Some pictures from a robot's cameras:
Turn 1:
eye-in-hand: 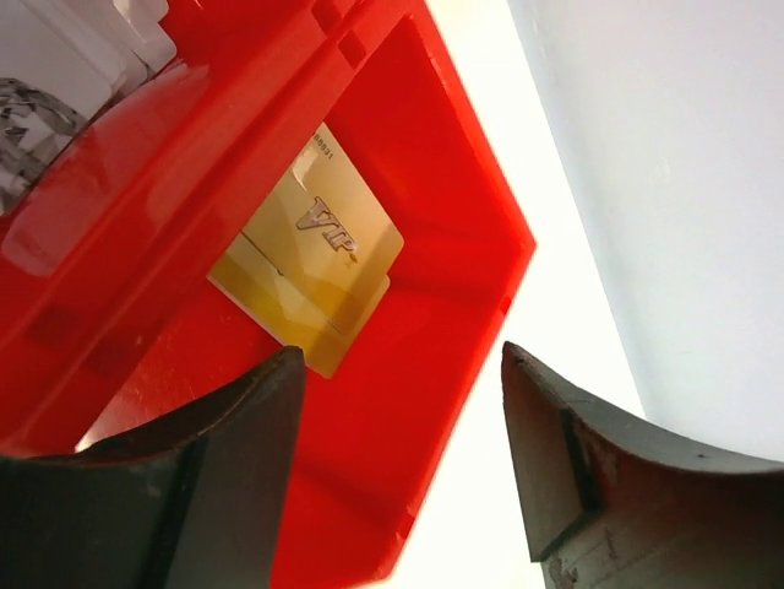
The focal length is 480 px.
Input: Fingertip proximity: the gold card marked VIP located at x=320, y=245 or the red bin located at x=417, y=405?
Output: the red bin
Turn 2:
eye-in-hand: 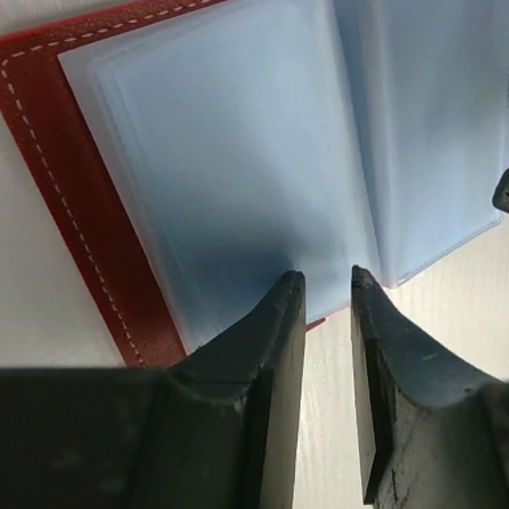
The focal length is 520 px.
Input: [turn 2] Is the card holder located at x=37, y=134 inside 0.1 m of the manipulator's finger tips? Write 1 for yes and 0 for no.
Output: 1
